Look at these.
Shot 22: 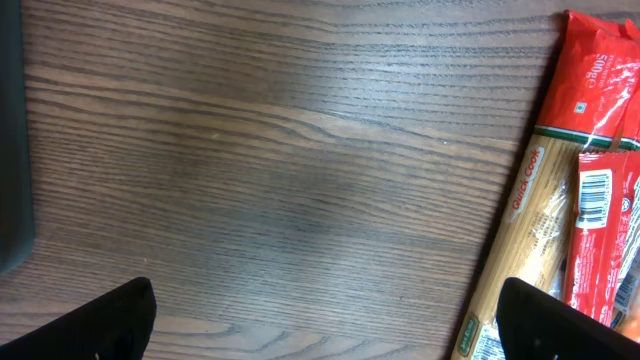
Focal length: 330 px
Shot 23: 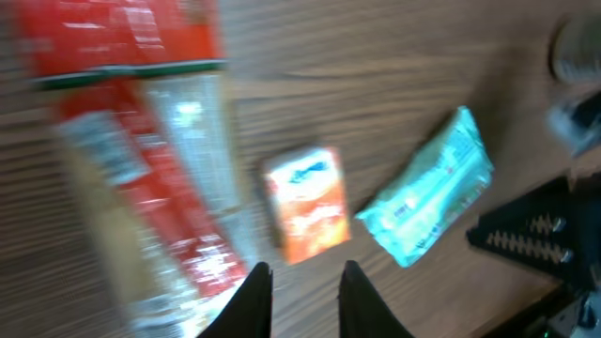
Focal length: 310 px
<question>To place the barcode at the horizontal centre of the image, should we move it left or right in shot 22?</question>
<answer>left</answer>
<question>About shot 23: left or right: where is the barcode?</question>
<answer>left</answer>
